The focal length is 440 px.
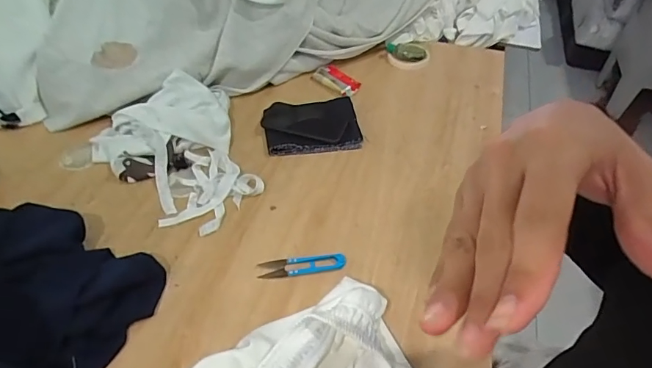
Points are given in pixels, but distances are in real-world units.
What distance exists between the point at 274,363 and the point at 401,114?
1.861 ft

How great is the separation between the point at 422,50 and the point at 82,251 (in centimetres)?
78.4

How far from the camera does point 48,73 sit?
0.83 metres

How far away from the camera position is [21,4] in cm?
86.2

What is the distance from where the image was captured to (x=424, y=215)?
0.69 m

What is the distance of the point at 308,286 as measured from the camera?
602 mm

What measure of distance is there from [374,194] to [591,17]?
7.789ft

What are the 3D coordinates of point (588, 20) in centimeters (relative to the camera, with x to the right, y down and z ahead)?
(143.8, -89.2, 237.4)

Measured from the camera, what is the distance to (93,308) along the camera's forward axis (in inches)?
21.26

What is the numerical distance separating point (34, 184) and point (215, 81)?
0.36 meters

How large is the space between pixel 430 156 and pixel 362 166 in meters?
0.13

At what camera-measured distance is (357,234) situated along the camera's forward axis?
0.66m

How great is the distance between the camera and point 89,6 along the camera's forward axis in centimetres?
90.1

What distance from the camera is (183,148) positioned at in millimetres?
781

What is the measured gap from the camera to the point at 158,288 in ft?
1.94

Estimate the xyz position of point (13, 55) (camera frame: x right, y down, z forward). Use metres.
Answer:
(-0.586, -0.241, 0.832)

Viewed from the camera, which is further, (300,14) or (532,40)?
(532,40)

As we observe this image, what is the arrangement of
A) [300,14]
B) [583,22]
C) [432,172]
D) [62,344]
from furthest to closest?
[583,22]
[300,14]
[432,172]
[62,344]

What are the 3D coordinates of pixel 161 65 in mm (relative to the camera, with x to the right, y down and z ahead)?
(-303, -221, 817)

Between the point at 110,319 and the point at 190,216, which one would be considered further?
the point at 190,216

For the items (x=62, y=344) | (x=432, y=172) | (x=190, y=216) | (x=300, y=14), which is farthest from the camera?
(x=300, y=14)

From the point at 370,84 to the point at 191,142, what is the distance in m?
0.39

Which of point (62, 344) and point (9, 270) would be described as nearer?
point (62, 344)
